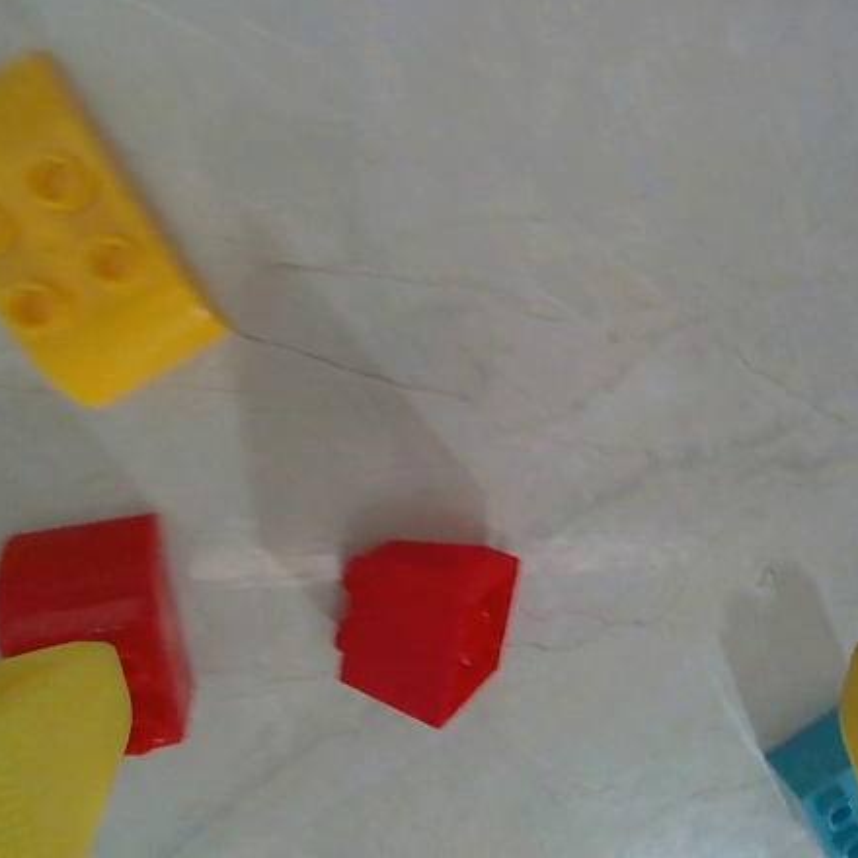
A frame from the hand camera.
**Pulling a string tight with the red lego seen at (422, 628) as the anchor and the yellow-orange lego seen at (6, 170) as the far end, which way does it stretch in the image, right or left?**
left

**Turn this picture through a half turn: is the yellow-orange lego seen at (6, 170) then on the right or left of it?**
right

